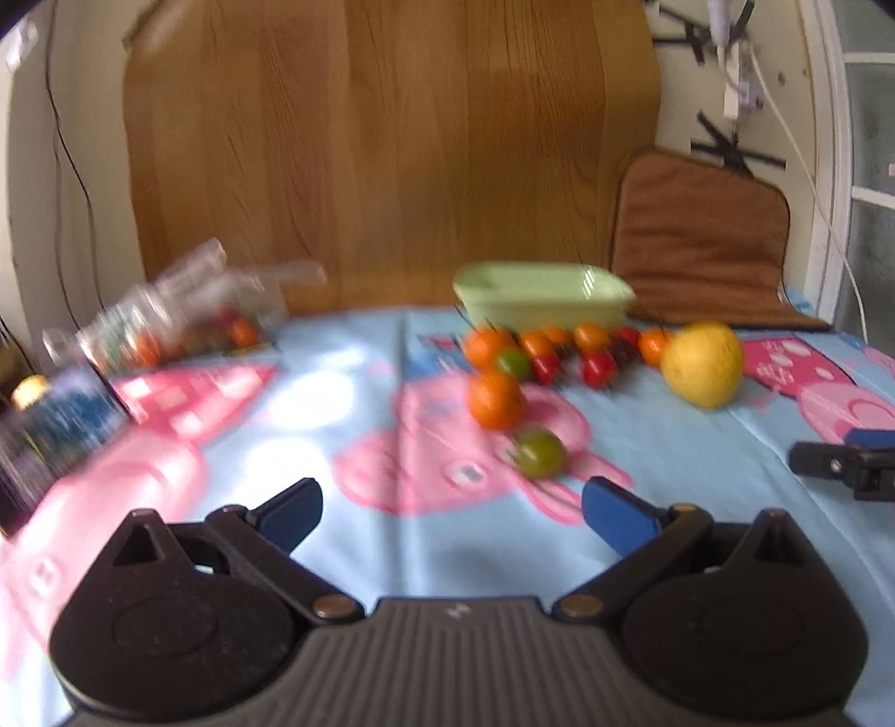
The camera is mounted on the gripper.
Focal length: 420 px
**Question:** For a 2cm opening, is the lone mandarin at <494, 400> narrow enough? Yes or no?
**Answer:** no

**Question:** Find the distance between the green tomato at <538, 453> and the big yellow citrus at <702, 364>. (in centimeters) Leave out the unit.
**Answer:** 14.4

